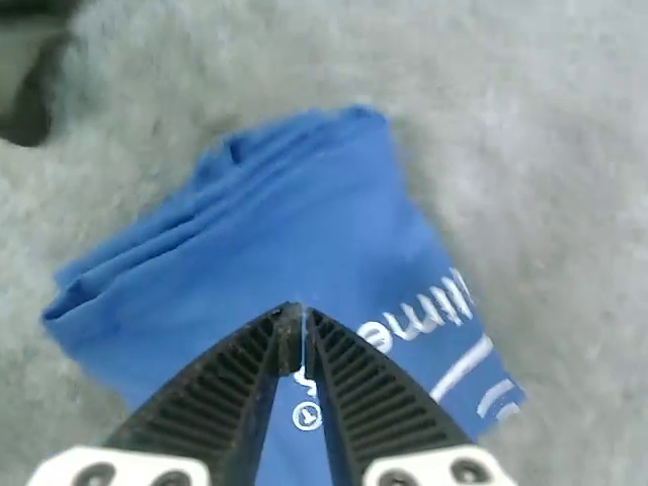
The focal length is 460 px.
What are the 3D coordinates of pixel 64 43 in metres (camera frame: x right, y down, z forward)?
(-0.108, -0.080, 0.182)

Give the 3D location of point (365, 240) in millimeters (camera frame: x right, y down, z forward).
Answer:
(13, -1, 197)

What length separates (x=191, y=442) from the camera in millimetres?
81

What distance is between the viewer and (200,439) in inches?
3.22

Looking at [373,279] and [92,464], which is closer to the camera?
[92,464]

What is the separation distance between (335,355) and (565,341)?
0.164 m

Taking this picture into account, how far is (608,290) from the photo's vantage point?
0.739 feet

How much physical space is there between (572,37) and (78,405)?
278mm

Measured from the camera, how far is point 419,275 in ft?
0.673

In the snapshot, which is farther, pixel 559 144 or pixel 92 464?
pixel 559 144

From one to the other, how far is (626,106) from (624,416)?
0.517ft

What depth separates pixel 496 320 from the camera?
0.731 ft

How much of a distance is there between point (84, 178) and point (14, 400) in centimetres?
10.9

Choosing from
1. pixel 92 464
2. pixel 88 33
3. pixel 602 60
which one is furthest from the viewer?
pixel 602 60

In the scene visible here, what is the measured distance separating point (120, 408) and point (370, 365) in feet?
0.523

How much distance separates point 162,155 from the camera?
0.637ft

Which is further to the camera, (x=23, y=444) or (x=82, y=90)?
(x=23, y=444)

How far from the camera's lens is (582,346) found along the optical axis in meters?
0.230

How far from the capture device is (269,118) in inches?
7.66

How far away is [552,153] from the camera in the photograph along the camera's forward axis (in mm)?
210

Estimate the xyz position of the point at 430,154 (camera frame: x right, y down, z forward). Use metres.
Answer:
(0.043, -0.040, 0.205)

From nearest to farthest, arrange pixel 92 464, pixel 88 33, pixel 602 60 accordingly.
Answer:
pixel 92 464 → pixel 88 33 → pixel 602 60

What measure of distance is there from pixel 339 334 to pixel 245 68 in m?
0.124
